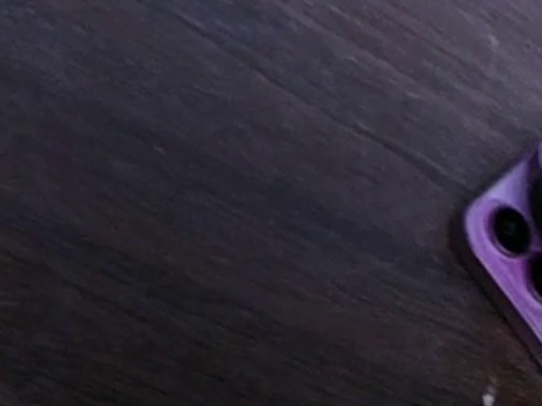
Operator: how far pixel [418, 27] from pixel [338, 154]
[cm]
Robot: 6.9cm
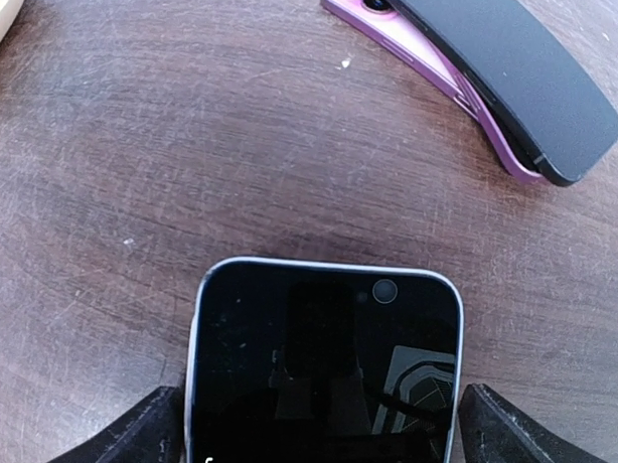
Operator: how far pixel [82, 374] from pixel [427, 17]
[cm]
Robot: 19.2cm
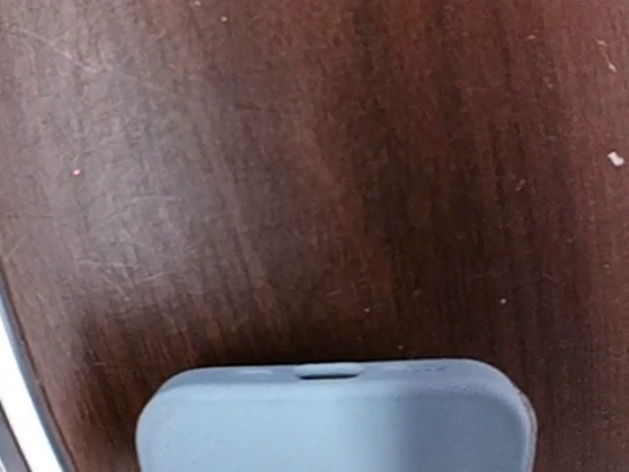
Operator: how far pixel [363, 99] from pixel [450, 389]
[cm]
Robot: 6.3cm
